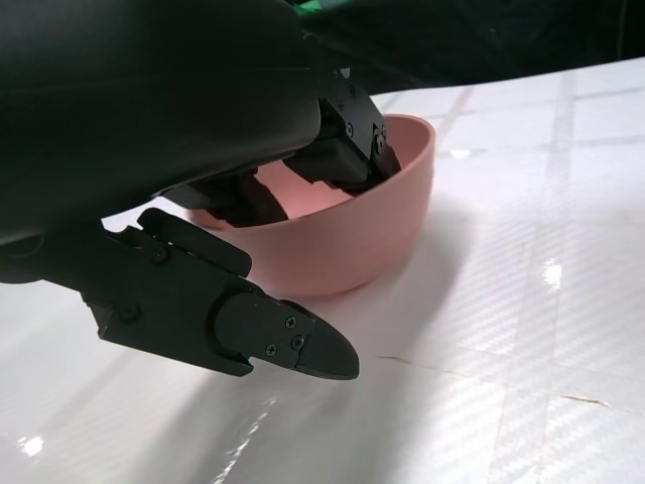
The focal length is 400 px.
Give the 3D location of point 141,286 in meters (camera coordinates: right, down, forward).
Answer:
(-0.040, 0.010, 0.086)

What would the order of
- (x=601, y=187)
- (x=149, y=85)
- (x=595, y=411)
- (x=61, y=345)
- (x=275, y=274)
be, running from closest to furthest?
(x=149, y=85) < (x=595, y=411) < (x=275, y=274) < (x=601, y=187) < (x=61, y=345)

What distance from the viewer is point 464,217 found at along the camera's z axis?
8.65 inches

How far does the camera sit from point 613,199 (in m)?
0.193

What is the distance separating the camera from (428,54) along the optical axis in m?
0.818

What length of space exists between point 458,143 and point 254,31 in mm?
265

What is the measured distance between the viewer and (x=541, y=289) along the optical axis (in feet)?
0.519

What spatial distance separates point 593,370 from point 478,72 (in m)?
0.800

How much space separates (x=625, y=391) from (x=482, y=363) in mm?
40

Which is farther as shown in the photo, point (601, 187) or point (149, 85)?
point (601, 187)

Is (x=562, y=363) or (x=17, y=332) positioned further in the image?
(x=17, y=332)

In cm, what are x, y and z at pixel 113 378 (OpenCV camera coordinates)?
(-10.7, 6.8, 19.7)

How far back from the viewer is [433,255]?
0.656 feet

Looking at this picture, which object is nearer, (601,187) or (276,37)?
(276,37)

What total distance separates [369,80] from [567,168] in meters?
0.759

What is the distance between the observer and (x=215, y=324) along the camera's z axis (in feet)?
0.325

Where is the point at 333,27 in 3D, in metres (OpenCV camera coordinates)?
(0.011, -0.480, 0.889)

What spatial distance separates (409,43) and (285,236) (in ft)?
2.652

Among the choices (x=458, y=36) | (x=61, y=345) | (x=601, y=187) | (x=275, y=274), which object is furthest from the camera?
(x=458, y=36)

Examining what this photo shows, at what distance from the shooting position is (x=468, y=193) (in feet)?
0.791

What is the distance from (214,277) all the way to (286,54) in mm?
56

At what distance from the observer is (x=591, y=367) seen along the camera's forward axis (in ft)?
0.409

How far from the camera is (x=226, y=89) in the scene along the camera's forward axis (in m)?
0.069
